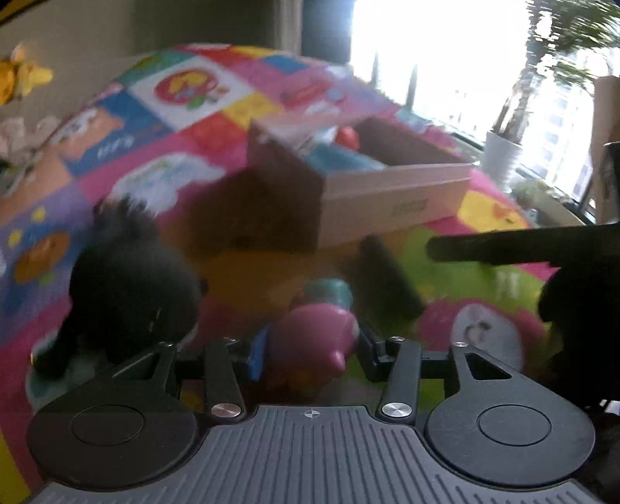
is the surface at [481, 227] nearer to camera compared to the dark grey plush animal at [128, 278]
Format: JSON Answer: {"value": false}
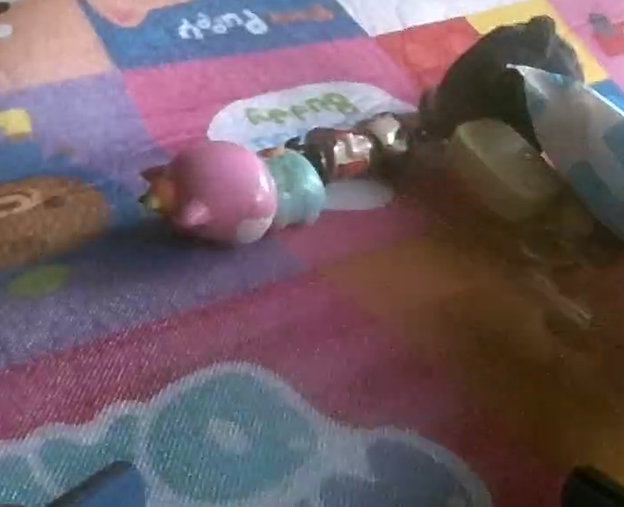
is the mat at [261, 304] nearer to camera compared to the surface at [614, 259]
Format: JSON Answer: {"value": true}
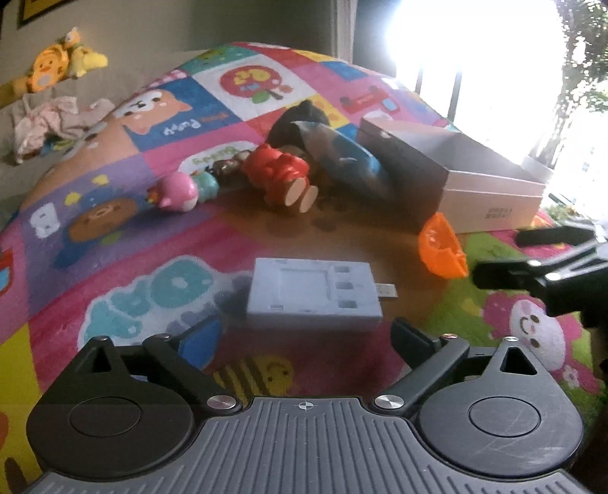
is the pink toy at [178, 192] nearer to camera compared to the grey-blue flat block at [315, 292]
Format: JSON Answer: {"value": false}
